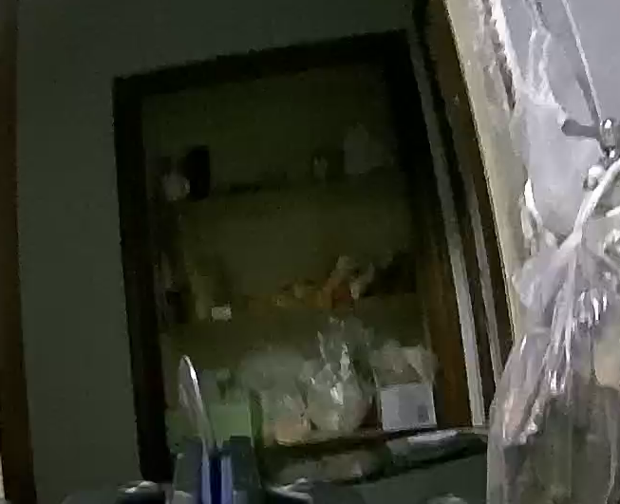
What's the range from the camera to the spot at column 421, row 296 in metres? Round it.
2.1 m.
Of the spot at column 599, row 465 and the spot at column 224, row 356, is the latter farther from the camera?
Yes.
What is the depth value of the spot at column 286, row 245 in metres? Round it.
2.2 m.
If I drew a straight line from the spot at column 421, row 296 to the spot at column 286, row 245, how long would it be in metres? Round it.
0.4 m.
